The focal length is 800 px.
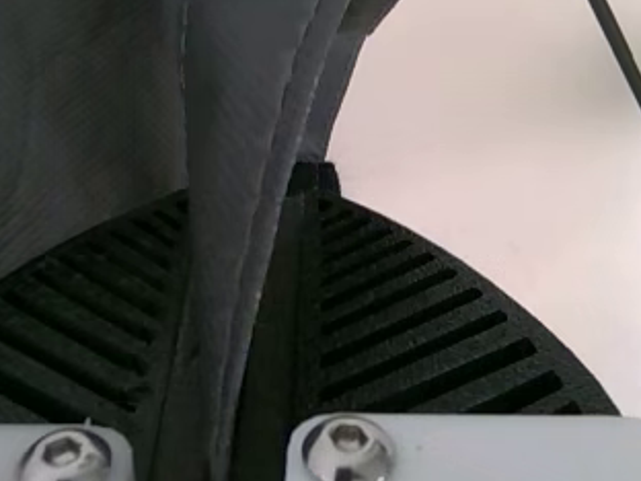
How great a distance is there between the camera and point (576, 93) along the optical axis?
0.51 meters

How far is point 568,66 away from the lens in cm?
51.5

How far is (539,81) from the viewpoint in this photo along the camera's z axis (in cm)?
50.0

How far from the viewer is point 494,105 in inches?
18.76

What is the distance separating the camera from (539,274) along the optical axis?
466mm

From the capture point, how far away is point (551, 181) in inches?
19.13

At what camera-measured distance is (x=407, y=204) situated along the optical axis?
1.416 ft

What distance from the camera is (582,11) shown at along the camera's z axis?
53.4 cm

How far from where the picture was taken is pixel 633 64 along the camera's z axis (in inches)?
21.62

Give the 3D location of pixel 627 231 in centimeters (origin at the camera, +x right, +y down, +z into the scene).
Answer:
(19.4, -0.7, 51.0)

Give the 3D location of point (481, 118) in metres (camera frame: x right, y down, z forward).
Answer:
(0.095, -0.073, 0.470)

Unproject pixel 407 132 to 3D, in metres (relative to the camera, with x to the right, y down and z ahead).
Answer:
(0.048, -0.060, 0.441)
